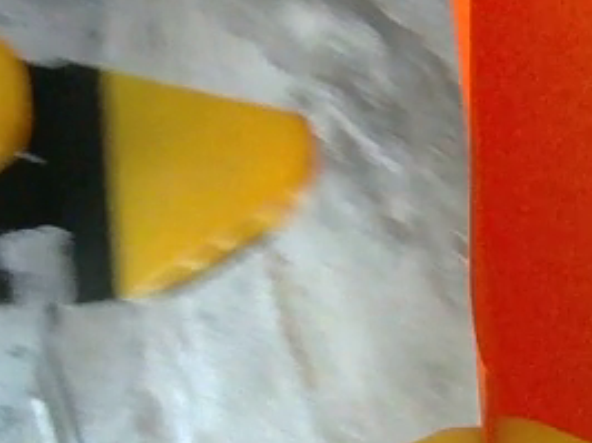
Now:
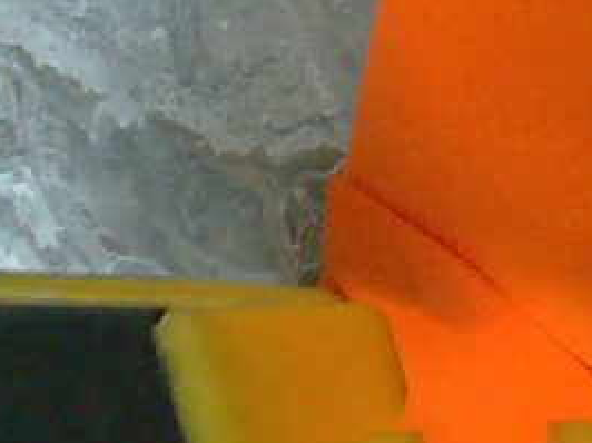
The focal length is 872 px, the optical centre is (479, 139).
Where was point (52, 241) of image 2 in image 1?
[402, 217]
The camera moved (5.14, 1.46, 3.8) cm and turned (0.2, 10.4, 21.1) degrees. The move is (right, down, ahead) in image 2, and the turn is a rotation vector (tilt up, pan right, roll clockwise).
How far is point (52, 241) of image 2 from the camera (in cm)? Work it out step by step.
In image 1: (402, 217)
Lens distortion: small
With the camera's turn undone = (402, 217) rotated by (-0.2, -10.4, -21.1) degrees = (277, 275)
Parallax in x = 277 - 52 = 225 px
Pixels from centre = 277 - 479 = -202 px
Depth = (focal length * move right - pixels from centre * move ahead) / parallax = (872 * 5.14 - (-202) * 3.8) / 225 = (4482.08 - (-767.6)) / 225 = 5249.68 / 225 = 23.3 cm
